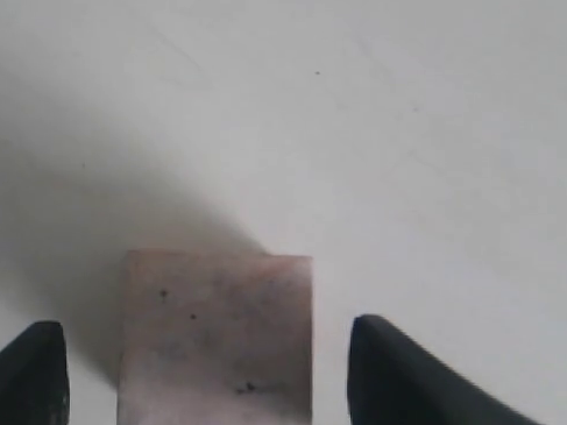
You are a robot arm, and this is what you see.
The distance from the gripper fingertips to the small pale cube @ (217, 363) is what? I'd put it at 0.1 inches.
